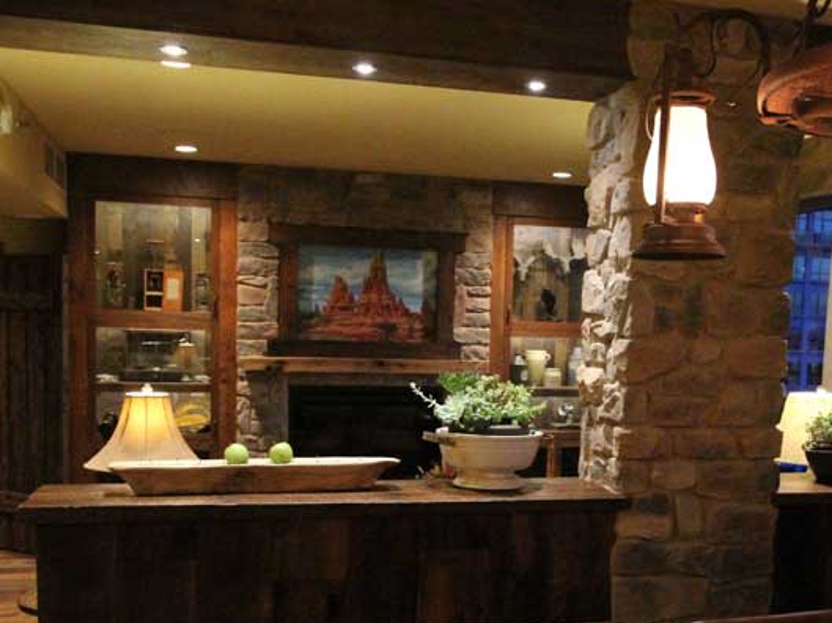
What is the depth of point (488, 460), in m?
2.990
